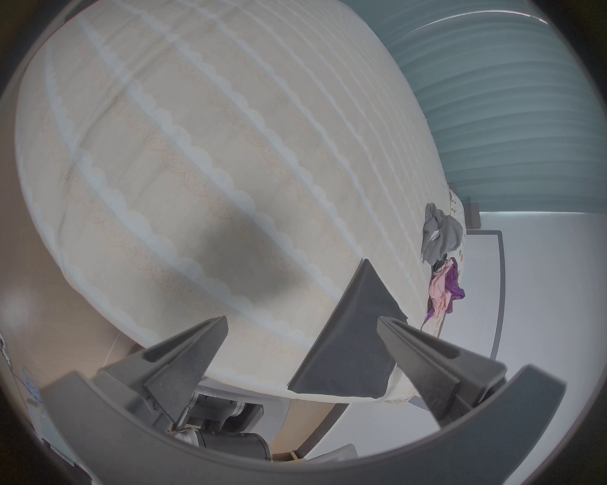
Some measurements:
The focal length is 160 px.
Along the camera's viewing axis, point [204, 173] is 12.3 cm out.
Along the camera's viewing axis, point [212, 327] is 7.5 cm out.
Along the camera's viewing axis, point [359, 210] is 24.9 cm out.
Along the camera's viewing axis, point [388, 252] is 31.1 cm out.
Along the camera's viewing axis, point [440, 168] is 81.1 cm out.
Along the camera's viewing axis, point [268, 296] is 16.3 cm out.
